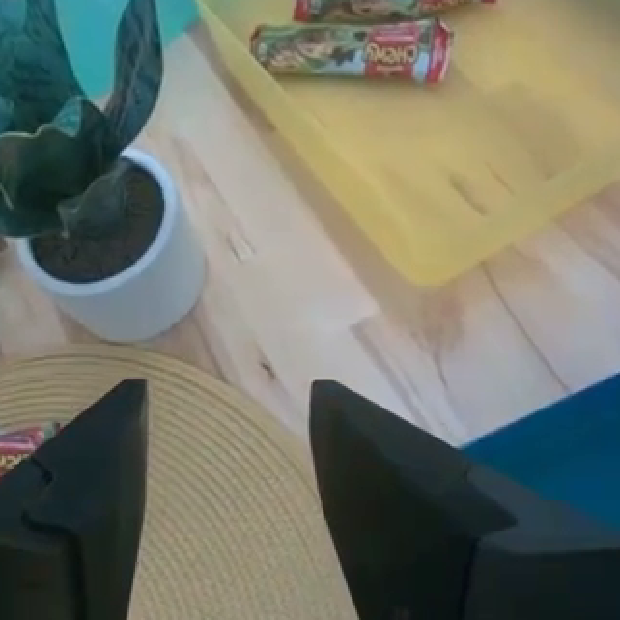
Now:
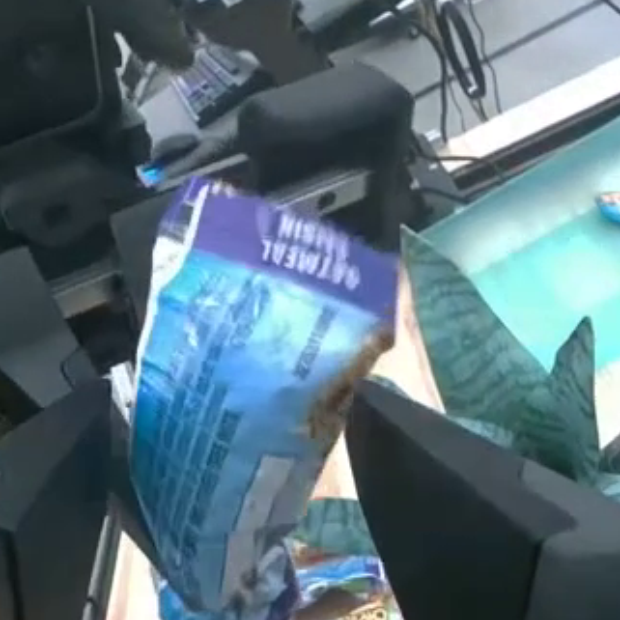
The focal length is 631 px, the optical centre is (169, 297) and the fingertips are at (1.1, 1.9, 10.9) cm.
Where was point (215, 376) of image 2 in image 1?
out of view
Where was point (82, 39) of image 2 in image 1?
out of view
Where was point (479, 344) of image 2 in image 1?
out of view
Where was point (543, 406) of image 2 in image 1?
[28, 58]
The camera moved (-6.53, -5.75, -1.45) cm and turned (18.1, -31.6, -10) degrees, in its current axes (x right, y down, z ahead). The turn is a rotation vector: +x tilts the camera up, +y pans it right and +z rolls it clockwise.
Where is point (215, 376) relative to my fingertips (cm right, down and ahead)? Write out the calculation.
In image 1: out of view, so can't triangulate
Depth by eye ≈ 8.5 cm
Right of the camera = (x - centre x) * depth / focal length = (215 - 169) * 8.5 / 631 = 0.6 cm
Down from the camera = (y - centre y) * depth / focal length = (376 - 297) * 8.5 / 631 = 1.1 cm
Offset = (right, down, depth) - fingertips = (0.6, 1.1, 8.5) - (1.1, 1.9, 10.9) = (-0.5, -0.8, -2.4) cm
Would the fingertips close on that exact spot? maybe
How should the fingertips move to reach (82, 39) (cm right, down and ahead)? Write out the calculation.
In image 1: out of view, so can't triangulate
Depth by eye ≈ 13.9 cm
Right of the camera = (x - centre x) * depth / focal length = (82 - 169) * 13.9 / 631 = -1.9 cm
Down from the camera = (y - centre y) * depth / focal length = (39 - 297) * 13.9 / 631 = -5.7 cm
Offset = (right, down, depth) - fingertips = (-1.9, -5.7, 13.9) - (1.1, 1.9, 10.9) = (-3.0, -7.6, 3.0) cm
Would the fingertips close on that exact spot? no
